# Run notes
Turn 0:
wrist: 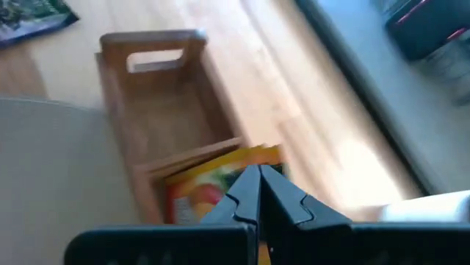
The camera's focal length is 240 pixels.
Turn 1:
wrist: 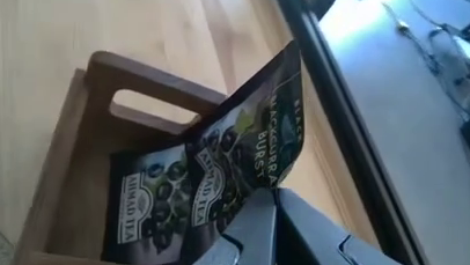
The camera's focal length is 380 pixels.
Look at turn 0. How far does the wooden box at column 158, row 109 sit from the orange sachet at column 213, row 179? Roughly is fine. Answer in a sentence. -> Between the orange sachet at column 213, row 179 and the wooden box at column 158, row 109, the distance is 87 mm.
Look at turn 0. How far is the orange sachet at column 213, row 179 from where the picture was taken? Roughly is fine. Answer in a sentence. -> The camera sees the orange sachet at column 213, row 179 at a depth of 148 mm.
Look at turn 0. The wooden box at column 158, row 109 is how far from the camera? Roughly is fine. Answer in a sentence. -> Relative to the camera, the wooden box at column 158, row 109 sits at a depth of 199 mm.
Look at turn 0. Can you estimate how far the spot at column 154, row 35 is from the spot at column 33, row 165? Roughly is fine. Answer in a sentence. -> Going straight from the spot at column 33, row 165 to the spot at column 154, row 35 covers 117 mm.
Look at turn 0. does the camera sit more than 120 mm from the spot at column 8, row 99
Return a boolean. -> true
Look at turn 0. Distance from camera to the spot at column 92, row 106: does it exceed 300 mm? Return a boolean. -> false
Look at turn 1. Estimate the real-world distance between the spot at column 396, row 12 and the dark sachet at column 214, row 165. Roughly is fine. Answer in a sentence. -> The direct distance between the spot at column 396, row 12 and the dark sachet at column 214, row 165 works out to 3167 mm.
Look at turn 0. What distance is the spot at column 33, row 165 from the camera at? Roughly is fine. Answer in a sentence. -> The z-distance from the camera to the spot at column 33, row 165 is 155 mm.
